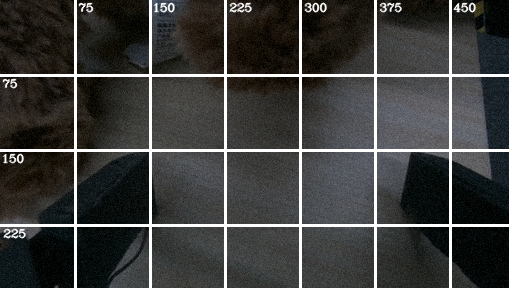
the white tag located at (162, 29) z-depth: 105 mm
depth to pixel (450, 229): 68 mm
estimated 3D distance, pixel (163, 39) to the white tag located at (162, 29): 4 mm
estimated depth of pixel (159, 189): 101 mm
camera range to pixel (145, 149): 109 mm
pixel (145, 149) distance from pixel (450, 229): 107 mm
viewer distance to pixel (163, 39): 108 mm
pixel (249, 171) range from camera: 104 mm
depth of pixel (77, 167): 104 mm
